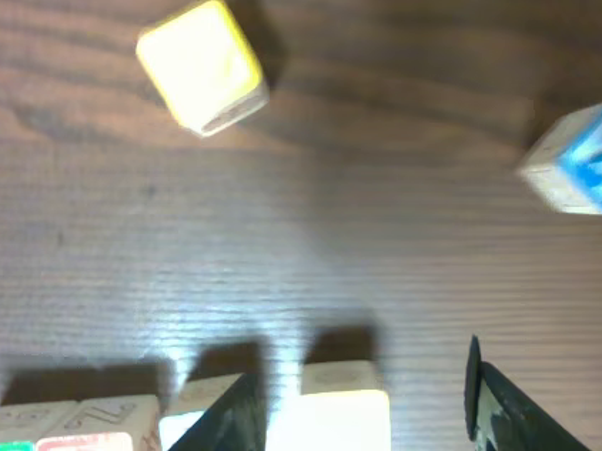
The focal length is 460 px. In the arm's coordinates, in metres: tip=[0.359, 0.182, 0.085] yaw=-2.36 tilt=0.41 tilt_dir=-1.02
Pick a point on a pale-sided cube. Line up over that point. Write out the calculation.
Pale-sided cube: at (599, 156)
Where the gripper would land: (334, 320)
Offset right in the picture ~ 0.090 m
Offset up in the picture ~ 0.063 m
Picture right, in the arm's axes = (cos(yaw), sin(yaw)) = (cos(-2.36), sin(-2.36)) = (-0.710, -0.704)
Picture up, in the arm's axes = (-sin(yaw), cos(yaw)) = (0.704, -0.710)
Move = offset right * picture right + offset up * picture up = 0.090 * (-0.710, -0.704) + 0.063 * (0.704, -0.710) = (-0.020, -0.108) m
Goal = tip + move = (0.359, 0.182) + (-0.020, -0.108) = (0.339, 0.074) m
Length of the move = sqrt((-0.020)**2 + (-0.108)**2) = 0.110 m
Lined up to begin with (within 0.02 m)? 0.110 >= 0.02, so no
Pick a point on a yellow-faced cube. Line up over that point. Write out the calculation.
Yellow-faced cube: at (194, 52)
Where the gripper would land: (334, 320)
Offset right in the picture ~ -0.046 m
Offset up in the picture ~ 0.092 m
Picture right, in the arm's axes = (cos(yaw), sin(yaw)) = (cos(-2.36), sin(-2.36)) = (-0.710, -0.704)
Picture up, in the arm's axes = (-sin(yaw), cos(yaw)) = (0.704, -0.710)
Move = offset right * picture right + offset up * picture up = -0.046 * (-0.710, -0.704) + 0.092 * (0.704, -0.710) = (0.097, -0.033) m
Goal = tip + move = (0.359, 0.182) + (0.097, -0.033) = (0.456, 0.149) m
Length of the move = sqrt(0.097**2 + (-0.033)**2) = 0.102 m
Lined up to begin with (within 0.02 m)? 0.102 >= 0.02, so no
